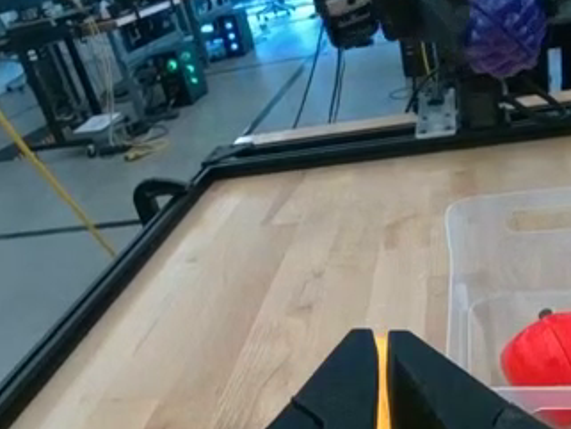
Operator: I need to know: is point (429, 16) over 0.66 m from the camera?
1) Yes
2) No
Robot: 2)
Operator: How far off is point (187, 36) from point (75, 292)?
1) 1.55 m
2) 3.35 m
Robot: 2)
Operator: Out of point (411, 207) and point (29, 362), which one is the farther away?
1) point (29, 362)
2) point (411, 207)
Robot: 2)
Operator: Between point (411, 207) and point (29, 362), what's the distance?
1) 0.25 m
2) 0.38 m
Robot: 2)
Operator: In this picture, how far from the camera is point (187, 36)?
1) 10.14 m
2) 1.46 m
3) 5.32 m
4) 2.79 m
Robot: 3)
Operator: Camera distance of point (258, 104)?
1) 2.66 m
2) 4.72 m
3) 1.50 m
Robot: 2)
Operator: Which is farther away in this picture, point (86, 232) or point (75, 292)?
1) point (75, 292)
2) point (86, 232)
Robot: 2)
